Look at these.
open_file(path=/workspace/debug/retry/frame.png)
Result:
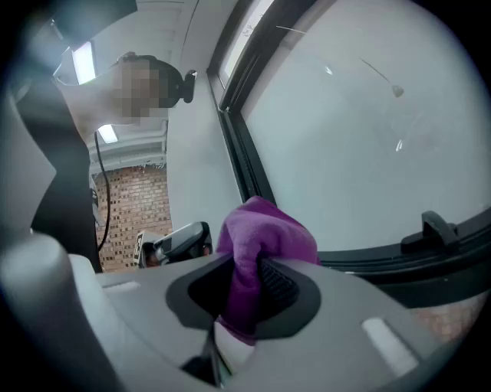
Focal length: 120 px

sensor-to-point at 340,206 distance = 0.258m.
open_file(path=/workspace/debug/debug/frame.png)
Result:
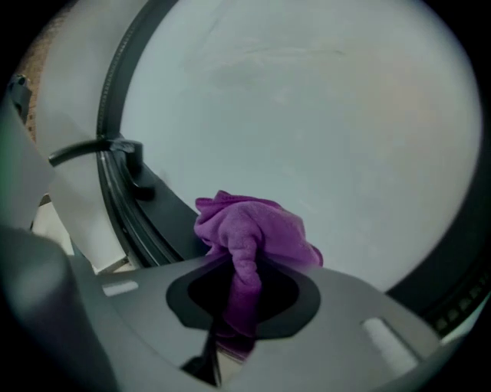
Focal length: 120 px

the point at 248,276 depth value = 0.081m.
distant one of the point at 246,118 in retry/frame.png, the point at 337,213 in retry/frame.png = The point at 246,118 in retry/frame.png.
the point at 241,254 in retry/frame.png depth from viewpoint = 0.090m.
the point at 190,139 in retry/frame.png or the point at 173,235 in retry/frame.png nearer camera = The point at 173,235 in retry/frame.png.
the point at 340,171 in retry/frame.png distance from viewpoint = 0.249m.
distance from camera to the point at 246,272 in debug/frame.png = 0.082m.
